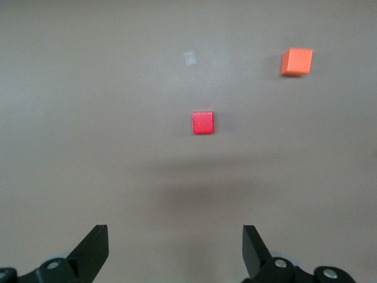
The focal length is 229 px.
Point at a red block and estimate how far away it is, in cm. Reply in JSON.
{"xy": [295, 60], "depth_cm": 50.1}
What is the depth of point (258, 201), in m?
0.61
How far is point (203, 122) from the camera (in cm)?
54.2
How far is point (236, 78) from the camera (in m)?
0.56
